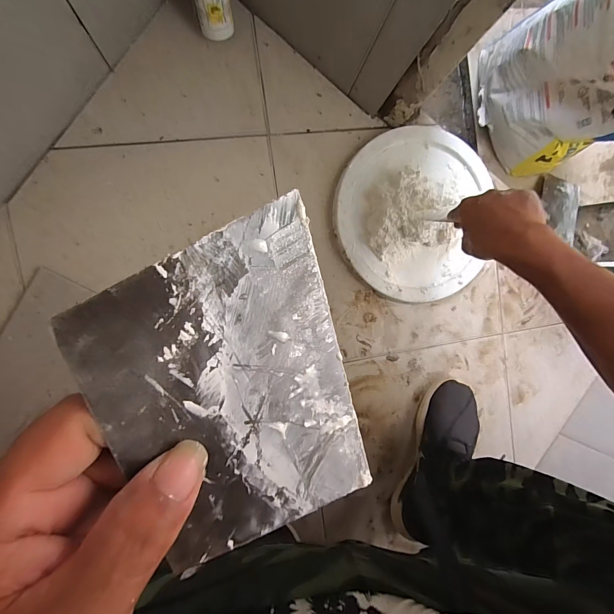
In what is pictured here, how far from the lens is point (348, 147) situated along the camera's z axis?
59.0 cm

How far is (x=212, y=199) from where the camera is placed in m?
0.558

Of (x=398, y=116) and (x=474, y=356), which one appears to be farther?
(x=474, y=356)

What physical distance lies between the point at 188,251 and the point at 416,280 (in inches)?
21.71

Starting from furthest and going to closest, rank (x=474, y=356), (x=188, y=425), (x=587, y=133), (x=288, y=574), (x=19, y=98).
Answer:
(x=474, y=356), (x=587, y=133), (x=19, y=98), (x=288, y=574), (x=188, y=425)

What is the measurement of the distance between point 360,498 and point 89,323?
2.139 ft

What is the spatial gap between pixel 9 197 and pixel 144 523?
0.609m

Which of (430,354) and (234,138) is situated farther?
(430,354)

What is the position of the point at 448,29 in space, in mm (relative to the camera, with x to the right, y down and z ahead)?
(167, -327, 395)

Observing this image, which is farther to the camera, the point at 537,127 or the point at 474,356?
the point at 474,356

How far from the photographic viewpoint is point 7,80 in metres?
0.403

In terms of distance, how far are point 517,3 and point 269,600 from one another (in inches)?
41.89

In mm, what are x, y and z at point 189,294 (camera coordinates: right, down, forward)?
(-43, -4, 122)

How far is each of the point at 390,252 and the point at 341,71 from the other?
308 mm

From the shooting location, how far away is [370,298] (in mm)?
613

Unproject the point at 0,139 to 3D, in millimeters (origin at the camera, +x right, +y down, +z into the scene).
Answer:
(-411, -224, 449)

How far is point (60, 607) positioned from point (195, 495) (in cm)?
4.4

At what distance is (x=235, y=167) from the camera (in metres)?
0.562

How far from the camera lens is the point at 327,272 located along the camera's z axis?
0.581 metres

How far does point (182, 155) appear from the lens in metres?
0.550

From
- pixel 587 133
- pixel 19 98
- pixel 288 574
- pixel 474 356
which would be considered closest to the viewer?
pixel 288 574

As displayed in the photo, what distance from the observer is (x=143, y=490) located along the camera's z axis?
4.49 inches

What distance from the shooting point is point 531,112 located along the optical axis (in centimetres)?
55.9
